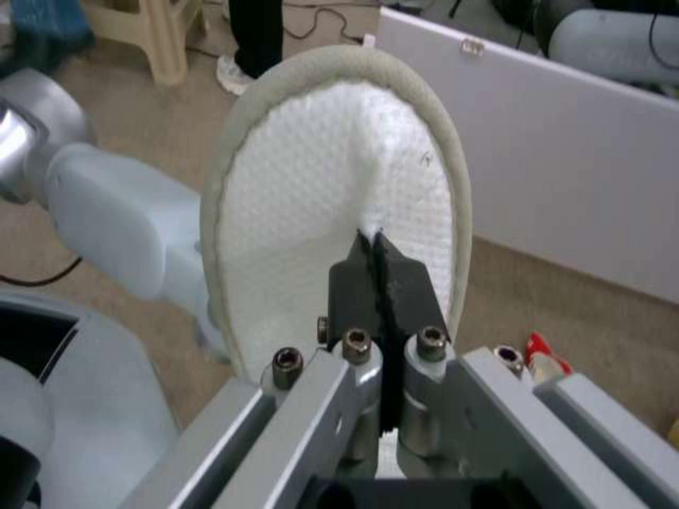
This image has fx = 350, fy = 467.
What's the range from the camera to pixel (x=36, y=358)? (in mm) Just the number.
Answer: 469
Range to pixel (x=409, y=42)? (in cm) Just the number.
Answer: 75
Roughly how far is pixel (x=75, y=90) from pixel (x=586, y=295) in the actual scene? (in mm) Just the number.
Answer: 1702
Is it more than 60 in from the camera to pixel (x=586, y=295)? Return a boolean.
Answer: false
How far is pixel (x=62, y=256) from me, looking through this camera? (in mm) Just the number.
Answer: 816
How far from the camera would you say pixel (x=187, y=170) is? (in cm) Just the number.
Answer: 103
